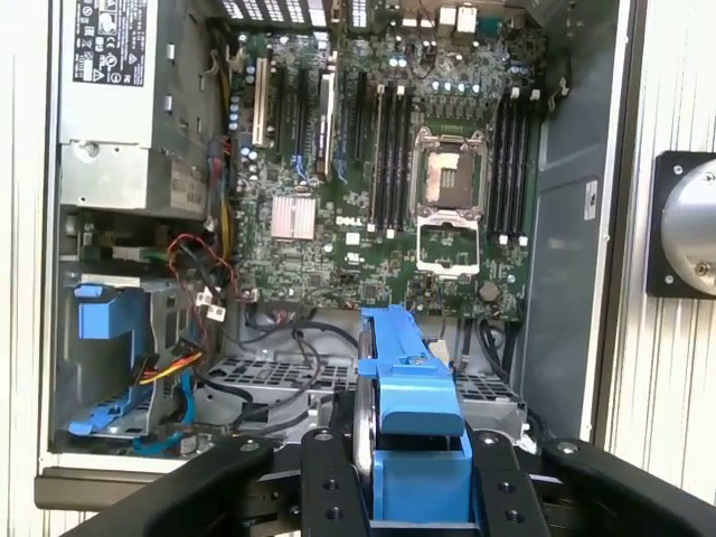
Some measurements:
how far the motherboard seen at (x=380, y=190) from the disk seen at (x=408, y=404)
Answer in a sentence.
From the motherboard seen at (x=380, y=190) to the disk seen at (x=408, y=404) it is 0.373 m.
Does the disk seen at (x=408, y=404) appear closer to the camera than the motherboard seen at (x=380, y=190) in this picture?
Yep.
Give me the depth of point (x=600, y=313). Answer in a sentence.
The camera is separated from point (x=600, y=313) by 0.318 m.
